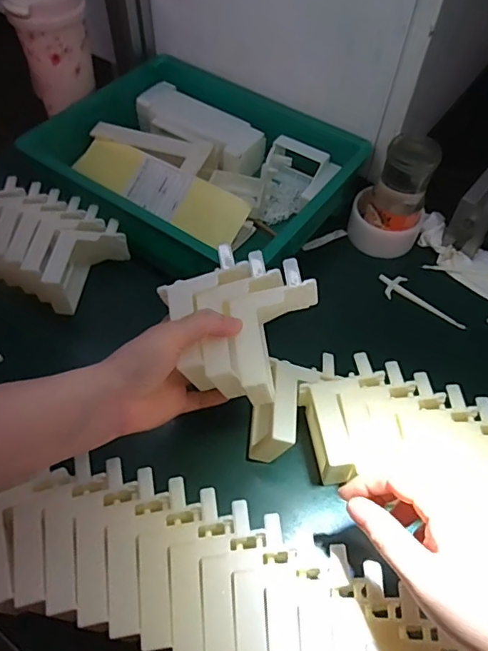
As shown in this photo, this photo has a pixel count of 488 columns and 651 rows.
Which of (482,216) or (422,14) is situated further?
(482,216)

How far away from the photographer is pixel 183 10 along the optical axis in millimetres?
662

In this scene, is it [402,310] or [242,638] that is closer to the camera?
[242,638]

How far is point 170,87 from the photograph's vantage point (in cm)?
72.7

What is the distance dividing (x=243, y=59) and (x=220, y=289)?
429mm

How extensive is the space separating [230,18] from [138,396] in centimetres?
53.8

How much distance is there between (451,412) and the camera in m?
0.43

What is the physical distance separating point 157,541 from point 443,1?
0.54 metres

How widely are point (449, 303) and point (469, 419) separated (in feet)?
0.58

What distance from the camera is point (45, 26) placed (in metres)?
0.58

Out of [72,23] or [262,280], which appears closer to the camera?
[262,280]

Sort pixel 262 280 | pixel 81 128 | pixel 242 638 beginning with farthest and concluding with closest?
1. pixel 81 128
2. pixel 262 280
3. pixel 242 638

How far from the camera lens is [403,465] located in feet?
1.32

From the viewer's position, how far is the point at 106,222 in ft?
1.81

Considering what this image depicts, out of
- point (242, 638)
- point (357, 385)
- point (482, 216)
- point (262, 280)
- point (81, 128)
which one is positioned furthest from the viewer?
point (81, 128)

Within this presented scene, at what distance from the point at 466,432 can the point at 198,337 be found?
24.6cm

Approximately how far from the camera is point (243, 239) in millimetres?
605

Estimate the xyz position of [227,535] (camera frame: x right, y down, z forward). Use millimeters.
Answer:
(-12, 155, 366)

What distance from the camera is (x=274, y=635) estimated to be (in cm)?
33.0

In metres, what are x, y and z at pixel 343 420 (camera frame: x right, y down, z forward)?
(0.085, 0.080, 0.421)

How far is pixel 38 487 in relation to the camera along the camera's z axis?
381 mm

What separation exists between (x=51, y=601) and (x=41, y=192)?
1.424 feet

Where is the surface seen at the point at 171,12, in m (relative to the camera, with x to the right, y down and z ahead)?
(-0.099, -0.426, 0.672)
